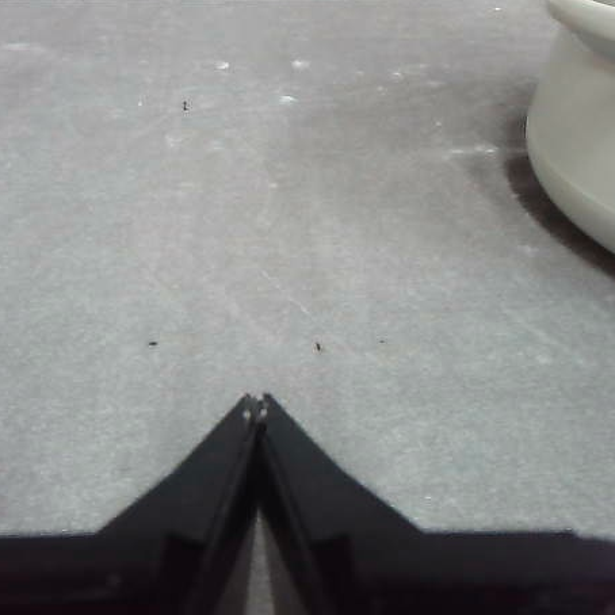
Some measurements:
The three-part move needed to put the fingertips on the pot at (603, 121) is 15.4 cm right, 4.6 cm up and 17.0 cm forward.
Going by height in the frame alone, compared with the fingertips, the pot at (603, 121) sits higher.
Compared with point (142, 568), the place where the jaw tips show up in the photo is higher.
